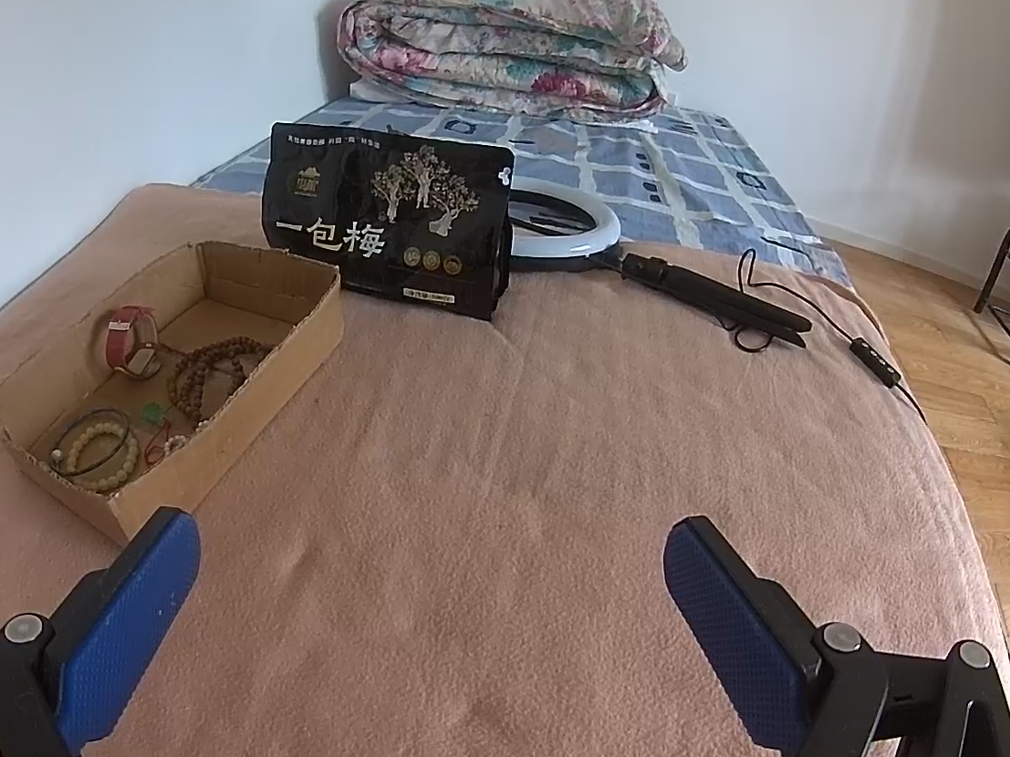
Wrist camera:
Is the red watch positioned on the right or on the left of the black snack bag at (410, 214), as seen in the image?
Left.
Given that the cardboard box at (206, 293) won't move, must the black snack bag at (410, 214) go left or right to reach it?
Left.
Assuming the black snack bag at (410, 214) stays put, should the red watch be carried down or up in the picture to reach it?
Up.
